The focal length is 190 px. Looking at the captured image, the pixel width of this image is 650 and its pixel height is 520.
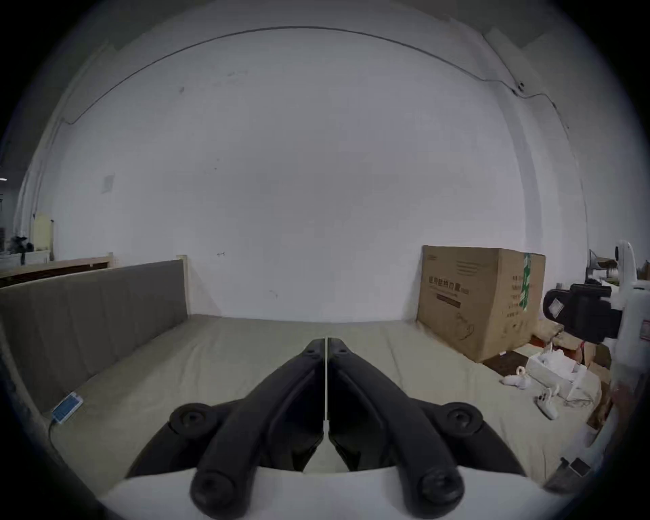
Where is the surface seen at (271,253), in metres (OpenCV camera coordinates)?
(-0.311, -0.045, 1.074)

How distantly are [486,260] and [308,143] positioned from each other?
1.14 m

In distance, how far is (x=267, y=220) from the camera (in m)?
1.06

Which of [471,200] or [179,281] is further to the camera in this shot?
[471,200]

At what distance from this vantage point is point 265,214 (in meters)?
1.05

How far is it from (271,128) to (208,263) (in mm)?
937

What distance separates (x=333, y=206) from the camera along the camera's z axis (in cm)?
108.0

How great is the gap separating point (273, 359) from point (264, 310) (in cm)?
45.4

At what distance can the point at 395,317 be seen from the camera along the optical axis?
1168 mm

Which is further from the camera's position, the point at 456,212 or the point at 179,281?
the point at 456,212

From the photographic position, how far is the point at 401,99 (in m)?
1.03

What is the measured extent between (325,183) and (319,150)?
224 mm

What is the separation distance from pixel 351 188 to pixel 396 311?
81.8 cm

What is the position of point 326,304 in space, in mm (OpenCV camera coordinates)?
(5, 258, 1122)

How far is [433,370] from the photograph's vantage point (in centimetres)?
58.6

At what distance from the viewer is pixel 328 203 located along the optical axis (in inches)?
42.41

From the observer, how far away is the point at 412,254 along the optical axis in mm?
1145

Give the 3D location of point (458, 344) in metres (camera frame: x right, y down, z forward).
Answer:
(0.645, 0.406, 0.735)

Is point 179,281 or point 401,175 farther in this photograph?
point 401,175

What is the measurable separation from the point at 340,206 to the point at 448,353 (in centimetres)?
96.2

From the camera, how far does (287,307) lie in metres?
1.10
